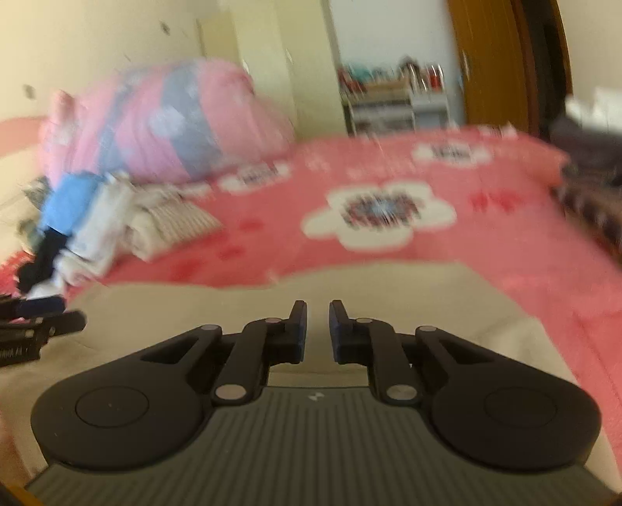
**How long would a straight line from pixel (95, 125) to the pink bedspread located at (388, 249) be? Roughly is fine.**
about 98 cm

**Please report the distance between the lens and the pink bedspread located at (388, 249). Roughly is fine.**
about 35 cm

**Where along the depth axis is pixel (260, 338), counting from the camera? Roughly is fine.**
about 8 cm

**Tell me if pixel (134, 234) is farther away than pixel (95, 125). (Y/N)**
N

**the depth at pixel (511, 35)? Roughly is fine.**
about 151 cm

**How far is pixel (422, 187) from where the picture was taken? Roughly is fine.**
about 52 cm

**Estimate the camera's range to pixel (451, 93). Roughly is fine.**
about 183 cm

